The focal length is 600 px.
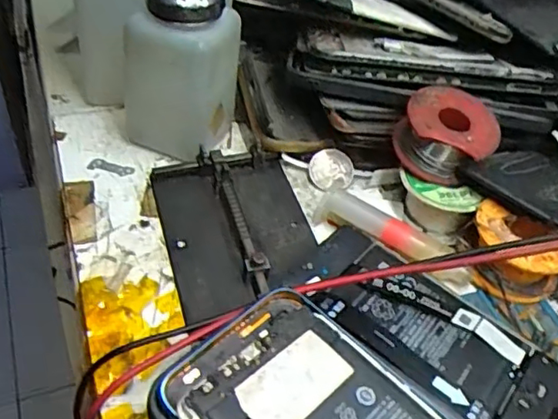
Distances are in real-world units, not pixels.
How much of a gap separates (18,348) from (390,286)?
1529 millimetres

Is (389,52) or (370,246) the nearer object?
(370,246)

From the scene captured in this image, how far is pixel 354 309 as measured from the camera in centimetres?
28.1

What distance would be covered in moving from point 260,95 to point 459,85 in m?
0.120

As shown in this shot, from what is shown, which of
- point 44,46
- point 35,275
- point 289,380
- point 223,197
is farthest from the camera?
point 35,275

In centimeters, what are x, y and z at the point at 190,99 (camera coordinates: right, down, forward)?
(-5.1, -6.3, 34.4)

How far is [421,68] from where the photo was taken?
1.162 feet

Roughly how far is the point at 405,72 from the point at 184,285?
0.179m

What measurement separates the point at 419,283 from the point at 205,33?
17.1 cm

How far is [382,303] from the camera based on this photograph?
11.23 inches

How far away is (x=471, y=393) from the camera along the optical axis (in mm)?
259

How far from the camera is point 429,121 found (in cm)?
32.7

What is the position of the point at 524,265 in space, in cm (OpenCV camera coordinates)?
(12.2, 2.8, 29.9)

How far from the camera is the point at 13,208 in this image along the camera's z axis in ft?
5.410

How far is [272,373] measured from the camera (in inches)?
8.70

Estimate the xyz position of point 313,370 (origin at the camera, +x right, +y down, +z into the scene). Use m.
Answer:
(0.013, 0.061, 0.228)

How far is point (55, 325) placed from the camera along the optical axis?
155.9 cm

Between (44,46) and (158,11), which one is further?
(44,46)

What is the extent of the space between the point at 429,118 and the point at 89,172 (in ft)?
0.652

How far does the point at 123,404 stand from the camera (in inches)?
10.07

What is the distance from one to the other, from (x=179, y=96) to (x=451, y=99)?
0.508ft

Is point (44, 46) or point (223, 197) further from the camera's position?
point (44, 46)

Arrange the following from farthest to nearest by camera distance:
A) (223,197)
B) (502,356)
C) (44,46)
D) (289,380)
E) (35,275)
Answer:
(35,275)
(44,46)
(223,197)
(502,356)
(289,380)
